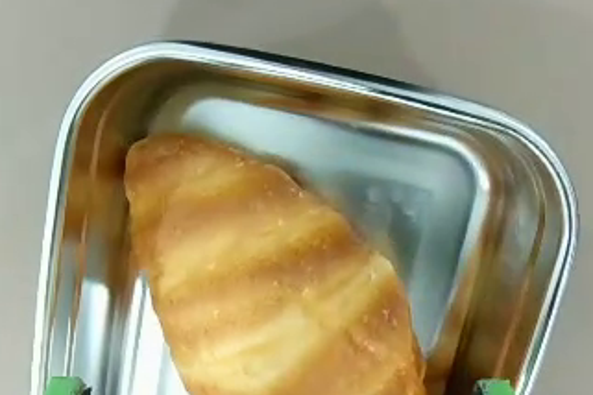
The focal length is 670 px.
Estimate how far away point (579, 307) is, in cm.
20.6
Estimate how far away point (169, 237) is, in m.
0.18
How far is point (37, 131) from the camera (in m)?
0.21
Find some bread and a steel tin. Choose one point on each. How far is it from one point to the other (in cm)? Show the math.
Bread: at (283, 333), depth ~ 16.8 cm
Steel tin: at (532, 222), depth ~ 16.8 cm
Offset in the image plane ~ 7.1 cm
Depth offset = 16.8 - 16.8 = 0.0 cm
Distance = sqrt(offset in the image plane**2 + depth offset**2) = sqrt(7.1**2 + 0.0**2) = 7.1 cm
